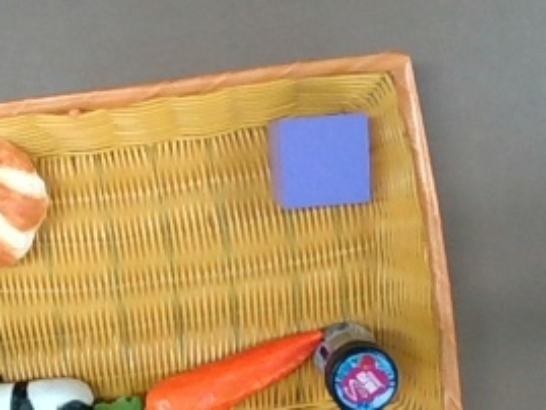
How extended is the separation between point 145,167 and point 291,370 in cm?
18.8

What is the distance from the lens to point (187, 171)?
594 millimetres

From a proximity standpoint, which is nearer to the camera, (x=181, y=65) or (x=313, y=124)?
(x=313, y=124)

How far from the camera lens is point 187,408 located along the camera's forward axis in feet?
1.857

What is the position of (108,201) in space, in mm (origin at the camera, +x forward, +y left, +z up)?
(590, 125, 2)

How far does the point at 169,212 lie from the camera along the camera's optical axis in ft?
1.949

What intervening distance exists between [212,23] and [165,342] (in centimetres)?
24.3

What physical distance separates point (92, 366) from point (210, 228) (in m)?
0.140

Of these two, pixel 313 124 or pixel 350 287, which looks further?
pixel 350 287

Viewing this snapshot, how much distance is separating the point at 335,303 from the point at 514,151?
18.0cm

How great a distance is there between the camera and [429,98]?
0.614 meters

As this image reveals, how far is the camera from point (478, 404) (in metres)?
0.627

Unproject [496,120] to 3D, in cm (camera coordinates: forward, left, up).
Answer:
(61.9, -16.9, 6.3)

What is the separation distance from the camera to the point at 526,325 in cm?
62.9

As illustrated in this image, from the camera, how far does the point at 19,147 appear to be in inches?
22.17

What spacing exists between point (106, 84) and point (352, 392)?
0.288m

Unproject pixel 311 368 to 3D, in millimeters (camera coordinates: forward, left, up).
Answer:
(597, -29, -125)

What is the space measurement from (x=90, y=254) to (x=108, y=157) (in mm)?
75

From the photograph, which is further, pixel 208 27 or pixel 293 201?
pixel 208 27

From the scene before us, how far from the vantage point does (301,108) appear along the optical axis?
1.891ft

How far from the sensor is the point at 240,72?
53.4 cm
